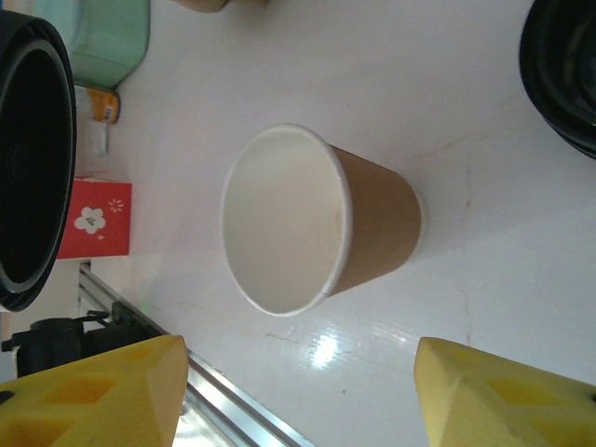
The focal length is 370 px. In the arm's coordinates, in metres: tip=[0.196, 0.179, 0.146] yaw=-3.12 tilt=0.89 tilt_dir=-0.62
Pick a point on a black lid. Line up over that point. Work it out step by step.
Black lid: at (38, 125)
Spot straight below the gripper: (484, 292)
Error right in the image ≈ -0.093 m
Error up in the image ≈ 0.070 m
Image right, in the arm's axes = (cos(yaw), sin(yaw)) = (cos(-3.12), sin(-3.12)) = (-1.000, -0.022)
Image up, in the arm's axes = (-sin(yaw), cos(yaw)) = (0.022, -1.000)
Move = error right * image right + error up * image up = -0.093 * (-1.000, -0.022) + 0.070 * (0.022, -1.000) = (0.095, -0.068) m
Goal = tip + move = (0.196, 0.179) + (0.095, -0.068) = (0.291, 0.111) m
Length of the move = sqrt(0.095^2 + (-0.068)^2) = 0.117 m
Lined up to begin with (within 0.02 m)? 0.117 >= 0.02, so no
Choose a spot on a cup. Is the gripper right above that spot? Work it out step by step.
Cup: at (294, 211)
Spot straight below the gripper: (484, 292)
Error right in the image ≈ -0.090 m
Error up in the image ≈ 0.043 m
Image right, in the arm's axes = (cos(yaw), sin(yaw)) = (cos(-3.12), sin(-3.12)) = (-1.000, -0.022)
Image up, in the arm's axes = (-sin(yaw), cos(yaw)) = (0.022, -1.000)
Move = error right * image right + error up * image up = -0.090 * (-1.000, -0.022) + 0.043 * (0.022, -1.000) = (0.091, -0.041) m
Goal = tip + move = (0.196, 0.179) + (0.091, -0.041) = (0.287, 0.138) m
Length of the move = sqrt(0.091^2 + (-0.041)^2) = 0.100 m
Lined up (within 0.02 m)? 0.100 >= 0.02, so no
